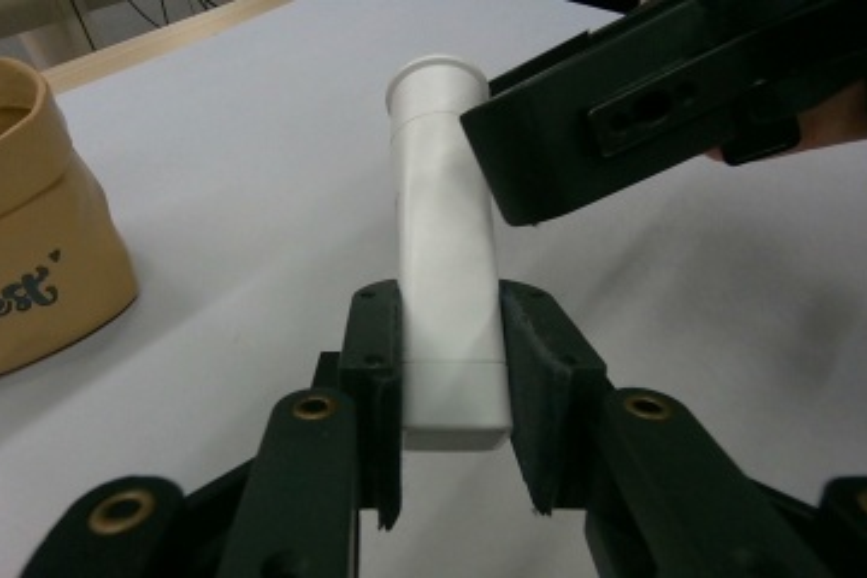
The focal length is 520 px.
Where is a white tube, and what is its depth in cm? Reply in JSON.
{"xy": [456, 369], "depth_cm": 8.3}
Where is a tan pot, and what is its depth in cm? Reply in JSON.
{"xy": [13, 266], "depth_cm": 15.3}
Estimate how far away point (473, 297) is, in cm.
8.8
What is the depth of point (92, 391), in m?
0.174
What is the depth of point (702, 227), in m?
0.222
